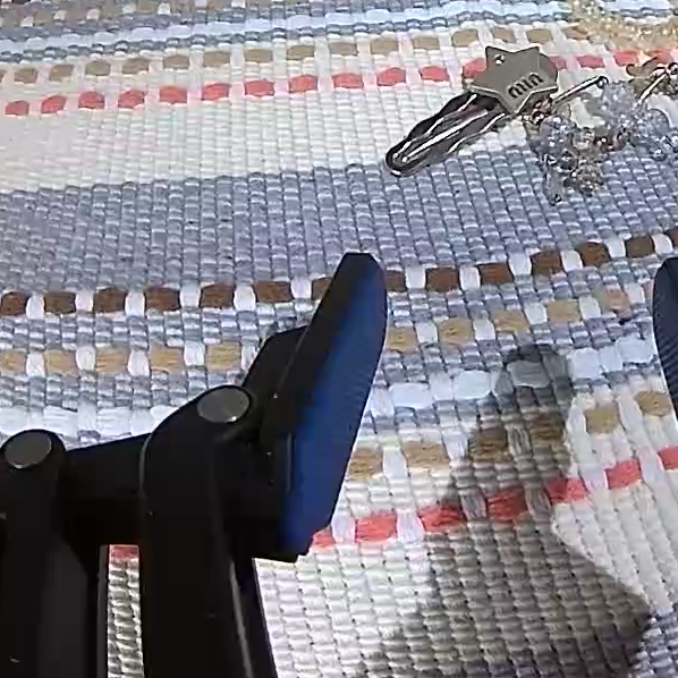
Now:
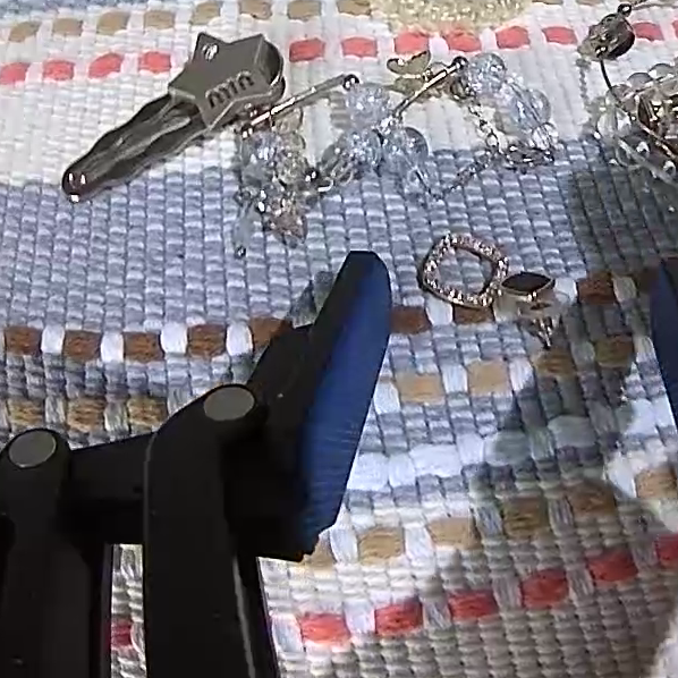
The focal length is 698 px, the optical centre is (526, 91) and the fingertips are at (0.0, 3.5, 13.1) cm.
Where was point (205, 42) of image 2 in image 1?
[494, 53]
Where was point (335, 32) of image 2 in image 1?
[568, 51]
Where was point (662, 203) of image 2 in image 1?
out of view
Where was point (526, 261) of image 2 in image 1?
out of view
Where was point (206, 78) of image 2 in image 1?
[504, 77]
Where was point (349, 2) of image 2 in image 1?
[571, 31]
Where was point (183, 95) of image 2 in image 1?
[485, 91]
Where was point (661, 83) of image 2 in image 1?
out of view
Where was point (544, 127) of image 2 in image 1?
out of view
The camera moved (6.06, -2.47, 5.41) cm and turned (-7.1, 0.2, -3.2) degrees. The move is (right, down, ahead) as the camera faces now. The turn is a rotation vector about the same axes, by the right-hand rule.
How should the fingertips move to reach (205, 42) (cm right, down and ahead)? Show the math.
Match in image 1: (494, 53)
Lens distortion: too large to triangulate
Estimated depth ≈ 14.0 cm
Right of the camera ≈ -7.0 cm
Down from the camera ≈ -1.1 cm
From the fingertips = (right, down, depth) - fingertips = (-7.0, -1.1, 14.0) - (0.0, 3.5, 13.1) = (-7.0, -4.6, 0.9) cm
Between the fingers? no
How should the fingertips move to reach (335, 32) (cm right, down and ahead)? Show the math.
Match in image 1: (568, 51)
Lens distortion: small
With the camera's turn undone = (568, 51) rotated by (7.1, -0.2, 3.2) degrees = (571, -34)
Parallax in x = 571 - 335 = 236 px
Pixels from centre = 571 - 526 = 45 px
Depth = (focal length * move right - pixels from centre * move ahead) / parallax = (698 * 6.06 - 45 * 5.41) / 236 = (4229.88 - 243.45) / 236 = 3986.43 / 236 = 16.9 cm
Right of the camera ≈ -4.8 cm
Down from the camera ≈ -1.5 cm
From the fingertips = (right, down, depth) - fingertips = (-4.8, -1.5, 16.9) - (0.0, 3.5, 13.1) = (-4.8, -5.0, 3.8) cm
Between the fingers? no
